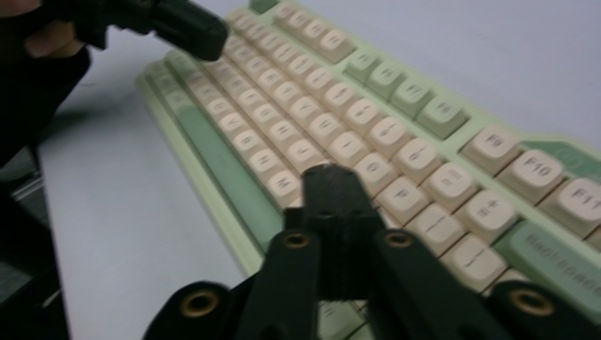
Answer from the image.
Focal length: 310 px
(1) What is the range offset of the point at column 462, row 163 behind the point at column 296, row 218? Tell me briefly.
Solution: The point at column 462, row 163 sits 6.0 centimetres further back.
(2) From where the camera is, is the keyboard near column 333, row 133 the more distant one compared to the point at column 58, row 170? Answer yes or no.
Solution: no
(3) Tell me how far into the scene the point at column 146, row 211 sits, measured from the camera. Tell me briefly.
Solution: I'd estimate 19.8 centimetres.
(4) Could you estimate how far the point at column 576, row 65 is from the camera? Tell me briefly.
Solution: Looks like 19.7 centimetres.
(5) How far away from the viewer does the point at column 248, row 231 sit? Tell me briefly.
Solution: 15.2 centimetres.
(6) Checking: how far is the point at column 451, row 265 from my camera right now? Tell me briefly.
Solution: Close to 12.0 centimetres.
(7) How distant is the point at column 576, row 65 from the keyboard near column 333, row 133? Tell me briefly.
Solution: It's about 17.0 centimetres.
